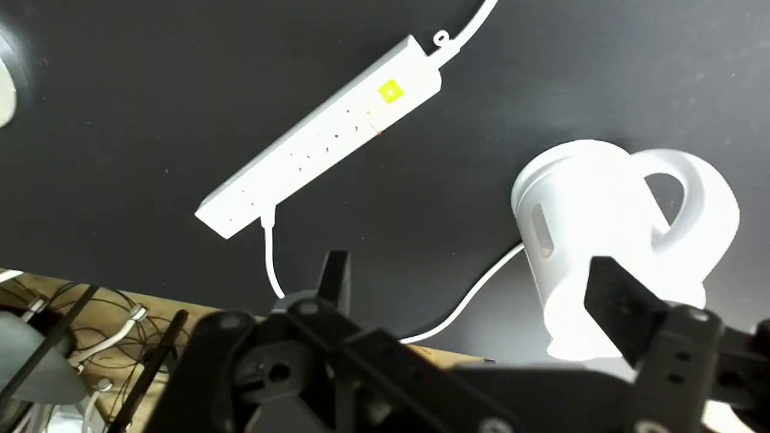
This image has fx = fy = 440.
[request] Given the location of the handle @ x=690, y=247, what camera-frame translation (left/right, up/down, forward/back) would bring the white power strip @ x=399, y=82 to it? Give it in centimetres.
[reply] right by 21.0, down by 14.9, back by 8.9
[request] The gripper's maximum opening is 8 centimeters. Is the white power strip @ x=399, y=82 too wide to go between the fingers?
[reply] No.
